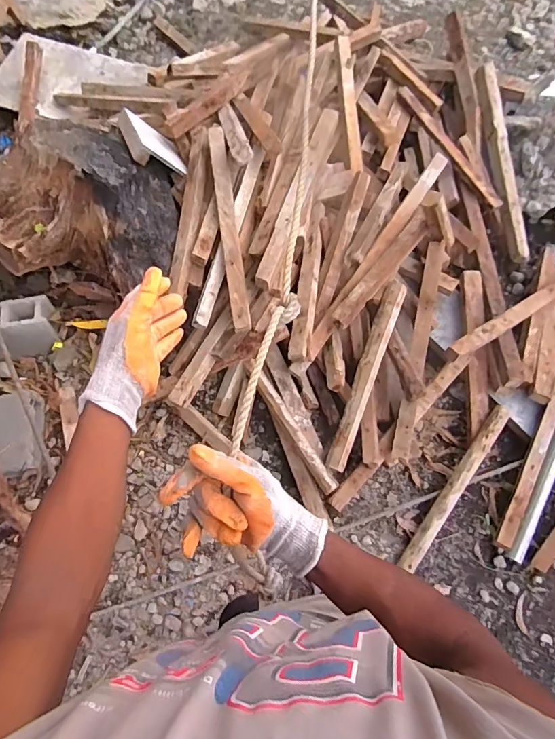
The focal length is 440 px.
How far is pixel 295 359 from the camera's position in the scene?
1.353 meters

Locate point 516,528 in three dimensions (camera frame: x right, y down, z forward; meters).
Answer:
(0.688, 0.462, 1.259)

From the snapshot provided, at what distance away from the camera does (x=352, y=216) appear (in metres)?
1.473

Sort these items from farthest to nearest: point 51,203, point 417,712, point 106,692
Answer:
1. point 51,203
2. point 106,692
3. point 417,712

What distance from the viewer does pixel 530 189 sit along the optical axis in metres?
1.732

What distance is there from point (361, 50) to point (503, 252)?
101.6cm

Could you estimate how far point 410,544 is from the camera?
131.0 cm

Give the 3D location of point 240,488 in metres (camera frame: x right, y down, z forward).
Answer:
(-0.035, 0.115, 0.411)

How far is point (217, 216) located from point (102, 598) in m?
1.244

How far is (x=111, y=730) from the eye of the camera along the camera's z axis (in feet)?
0.743

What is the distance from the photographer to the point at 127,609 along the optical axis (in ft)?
4.104

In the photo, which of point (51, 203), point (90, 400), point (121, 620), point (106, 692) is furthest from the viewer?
point (51, 203)

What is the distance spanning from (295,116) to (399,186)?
44.0cm

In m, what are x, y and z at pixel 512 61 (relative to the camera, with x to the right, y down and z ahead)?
(1.070, -1.398, 2.162)

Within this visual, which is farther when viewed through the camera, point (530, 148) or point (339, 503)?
point (530, 148)

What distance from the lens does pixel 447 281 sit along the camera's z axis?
62.89 inches

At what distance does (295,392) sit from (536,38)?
215.9 centimetres

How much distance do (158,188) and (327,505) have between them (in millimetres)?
1176

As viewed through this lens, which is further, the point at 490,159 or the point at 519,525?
the point at 490,159

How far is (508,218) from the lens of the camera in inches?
67.40

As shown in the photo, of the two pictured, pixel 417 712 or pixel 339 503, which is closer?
pixel 417 712

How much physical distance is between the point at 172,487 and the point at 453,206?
1742 millimetres

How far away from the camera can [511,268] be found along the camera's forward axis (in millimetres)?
1757
